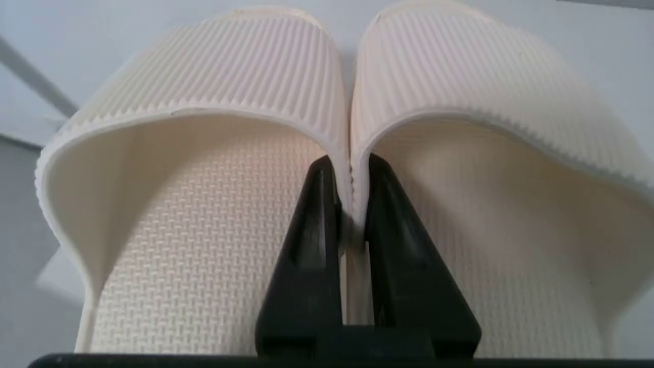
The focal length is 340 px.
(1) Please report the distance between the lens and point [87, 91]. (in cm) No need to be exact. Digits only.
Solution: 39
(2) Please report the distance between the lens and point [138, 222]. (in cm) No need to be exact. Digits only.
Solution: 20
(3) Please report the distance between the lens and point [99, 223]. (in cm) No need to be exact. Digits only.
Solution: 19
